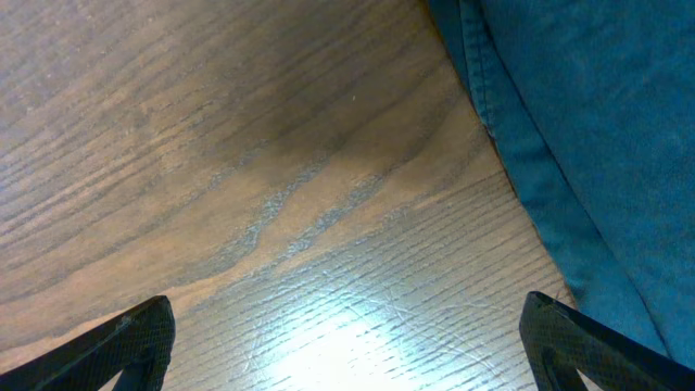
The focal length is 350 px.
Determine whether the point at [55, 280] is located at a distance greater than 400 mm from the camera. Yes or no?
no

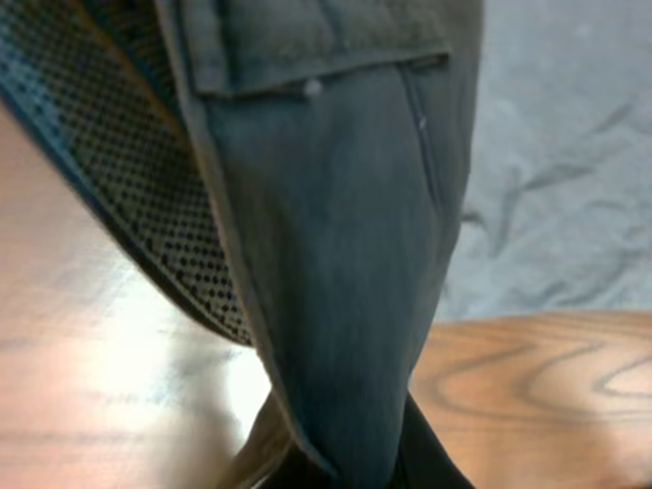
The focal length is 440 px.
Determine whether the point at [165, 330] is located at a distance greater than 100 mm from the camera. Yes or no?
yes

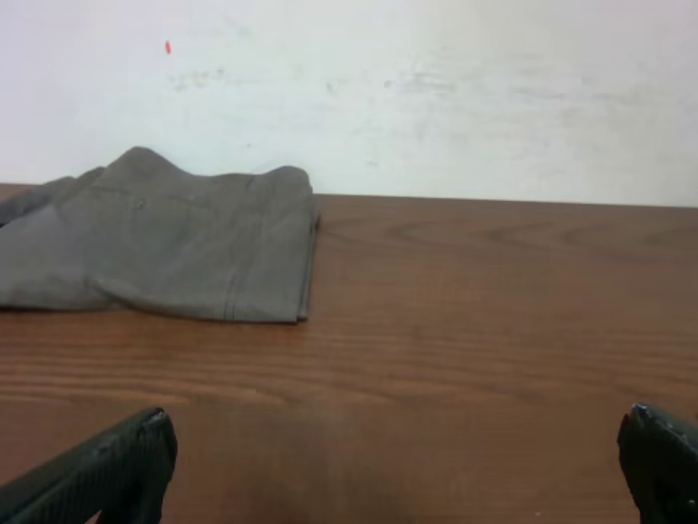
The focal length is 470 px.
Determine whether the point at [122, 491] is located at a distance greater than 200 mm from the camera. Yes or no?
no

